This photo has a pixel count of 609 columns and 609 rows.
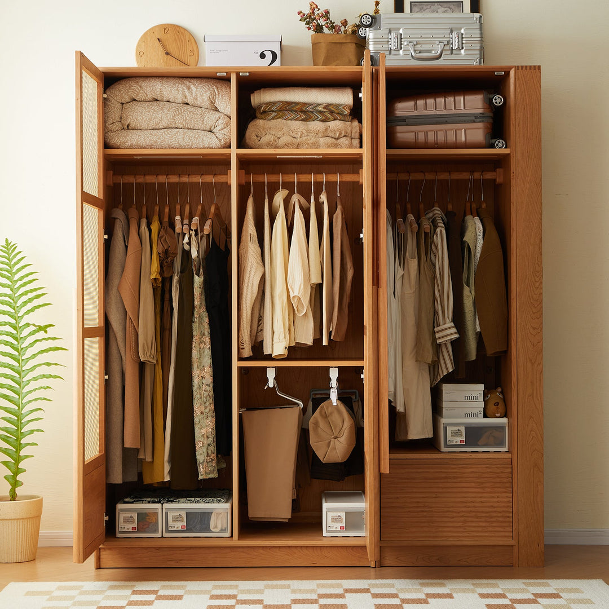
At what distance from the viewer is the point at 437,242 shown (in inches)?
120

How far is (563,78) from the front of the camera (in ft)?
11.1

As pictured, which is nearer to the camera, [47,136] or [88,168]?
[88,168]

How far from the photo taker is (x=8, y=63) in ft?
11.1

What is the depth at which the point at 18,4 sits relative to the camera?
340 cm

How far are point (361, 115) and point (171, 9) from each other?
3.94 ft

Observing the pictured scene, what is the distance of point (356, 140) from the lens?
3072 mm

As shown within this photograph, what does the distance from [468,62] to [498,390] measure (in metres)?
1.61

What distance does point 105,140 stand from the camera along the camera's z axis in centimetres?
301

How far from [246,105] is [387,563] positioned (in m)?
2.44

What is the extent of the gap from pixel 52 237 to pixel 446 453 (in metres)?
2.35

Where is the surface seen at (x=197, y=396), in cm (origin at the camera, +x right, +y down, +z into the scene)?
(-52, 44, 301)

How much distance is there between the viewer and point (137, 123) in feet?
9.89

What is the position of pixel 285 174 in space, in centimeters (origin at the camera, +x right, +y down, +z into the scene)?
(-10, -68, 329)

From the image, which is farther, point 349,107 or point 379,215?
point 349,107

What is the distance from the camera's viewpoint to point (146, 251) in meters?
3.06

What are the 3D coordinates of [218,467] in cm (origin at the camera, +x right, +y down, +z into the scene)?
(-44, 83, 321)

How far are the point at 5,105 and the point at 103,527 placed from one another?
228cm

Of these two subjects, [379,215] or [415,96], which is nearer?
[379,215]

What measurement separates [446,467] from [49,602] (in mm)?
1839

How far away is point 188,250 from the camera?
10.1ft
